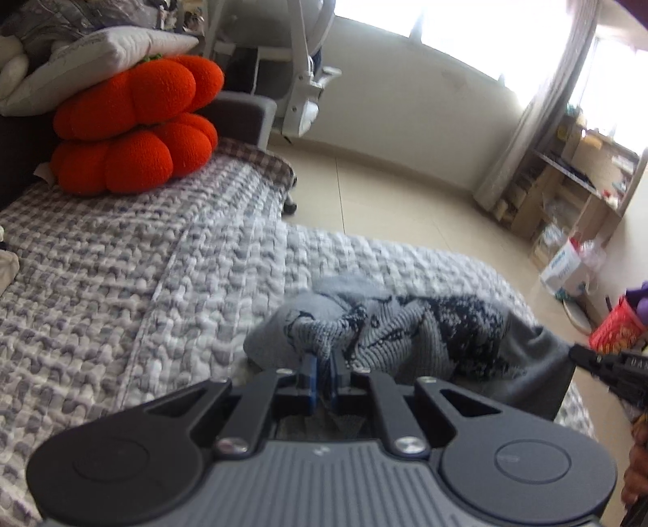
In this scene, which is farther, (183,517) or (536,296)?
(536,296)

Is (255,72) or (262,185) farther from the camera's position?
(255,72)

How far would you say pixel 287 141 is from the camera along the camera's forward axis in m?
2.013

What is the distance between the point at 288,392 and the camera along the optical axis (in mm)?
94

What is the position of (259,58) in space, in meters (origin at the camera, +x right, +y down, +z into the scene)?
(-0.205, -0.752, 0.780)

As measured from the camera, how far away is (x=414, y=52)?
1.578m

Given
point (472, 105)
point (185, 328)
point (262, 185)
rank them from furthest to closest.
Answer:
point (472, 105) > point (262, 185) > point (185, 328)

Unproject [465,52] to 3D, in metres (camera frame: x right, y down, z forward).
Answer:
(1.061, -1.704, 1.535)

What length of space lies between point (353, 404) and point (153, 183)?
49.2 cm

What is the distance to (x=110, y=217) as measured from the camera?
37.5 cm

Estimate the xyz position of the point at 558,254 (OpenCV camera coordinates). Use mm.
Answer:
(1463, -190, 1441)

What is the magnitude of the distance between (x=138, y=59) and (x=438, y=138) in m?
2.156

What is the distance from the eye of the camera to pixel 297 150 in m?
2.000

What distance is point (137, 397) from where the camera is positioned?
19.8cm

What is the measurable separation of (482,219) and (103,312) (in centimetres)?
237.0

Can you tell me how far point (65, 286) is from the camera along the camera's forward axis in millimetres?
265

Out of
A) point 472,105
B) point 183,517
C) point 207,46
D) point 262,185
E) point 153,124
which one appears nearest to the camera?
point 183,517

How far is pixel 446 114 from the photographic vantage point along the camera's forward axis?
1.850 meters

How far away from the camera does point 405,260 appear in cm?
45.4

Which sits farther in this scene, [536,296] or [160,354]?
[536,296]

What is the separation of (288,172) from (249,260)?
1.403 feet

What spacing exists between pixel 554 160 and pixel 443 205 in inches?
43.08

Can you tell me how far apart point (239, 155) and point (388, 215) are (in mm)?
1065
